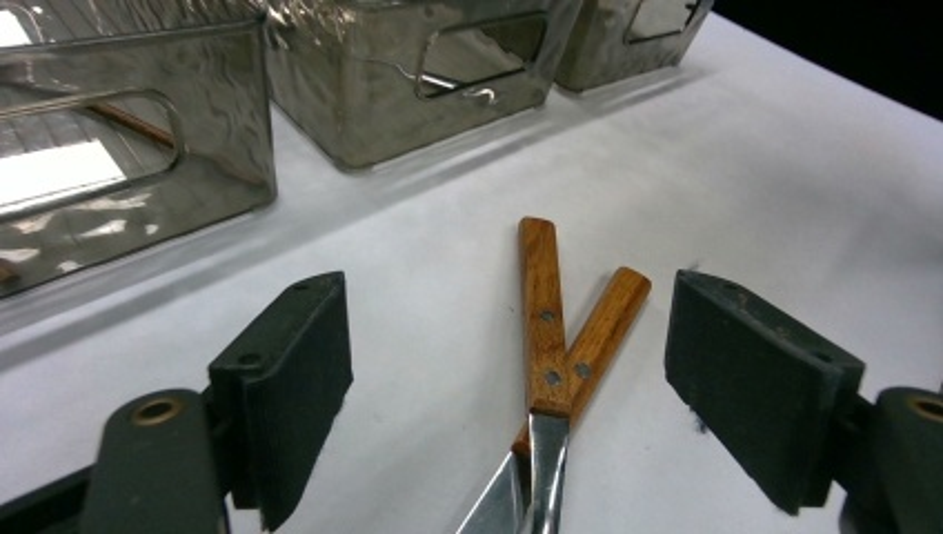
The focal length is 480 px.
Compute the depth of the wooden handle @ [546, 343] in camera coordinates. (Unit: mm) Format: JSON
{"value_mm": 160}
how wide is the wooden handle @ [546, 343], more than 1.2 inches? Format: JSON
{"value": false}
